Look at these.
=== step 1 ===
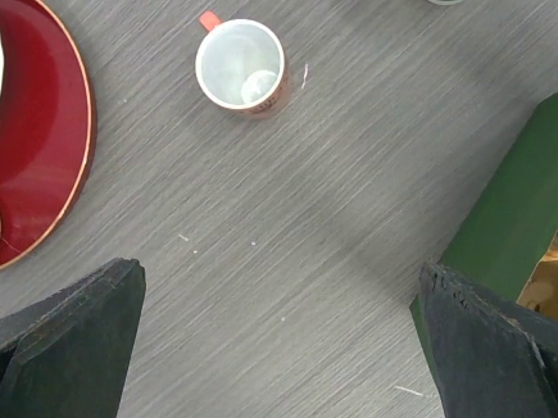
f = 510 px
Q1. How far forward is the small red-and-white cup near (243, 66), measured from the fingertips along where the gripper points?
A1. 29.3 centimeters

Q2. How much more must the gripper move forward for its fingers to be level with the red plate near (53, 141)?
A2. 28.6 centimeters

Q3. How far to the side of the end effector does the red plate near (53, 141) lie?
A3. 22.8 centimeters to the left

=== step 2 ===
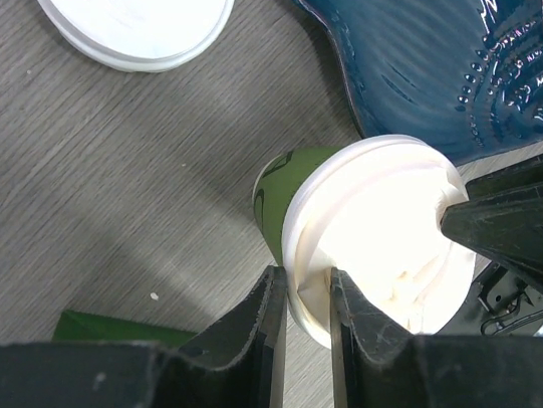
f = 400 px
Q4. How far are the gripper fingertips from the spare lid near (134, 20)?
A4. 13.6 centimeters

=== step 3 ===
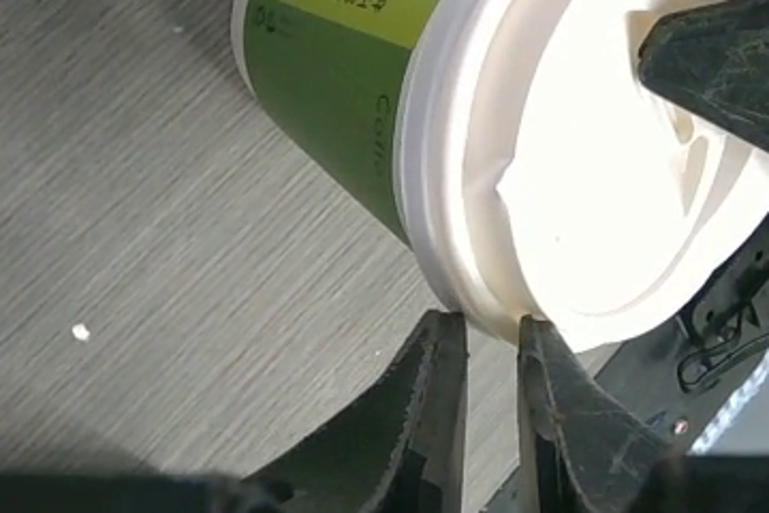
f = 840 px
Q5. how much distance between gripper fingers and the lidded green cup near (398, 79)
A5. 4.5 centimeters

